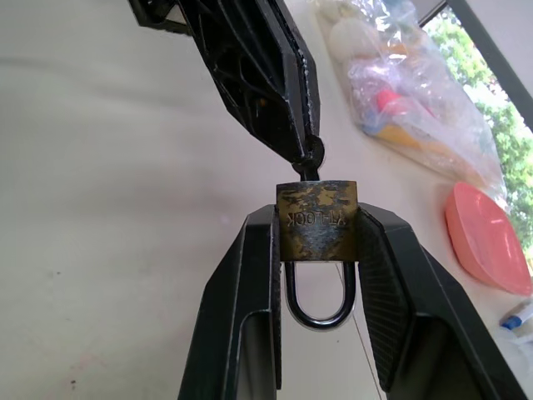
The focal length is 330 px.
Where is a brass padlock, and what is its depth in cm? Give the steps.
Pixel: (316, 219)
Edge pixels: (316, 260), (317, 181)
Apparent span = √((317 − 316)² + (260 − 181)²) = 79 px
Real span ≈ 2.3 cm
Depth = focal length × real span ÷ apparent span = 330 × 2.3 ÷ 79 = 9.6 cm
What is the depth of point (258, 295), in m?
0.062
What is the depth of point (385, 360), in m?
0.068
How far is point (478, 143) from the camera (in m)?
0.467
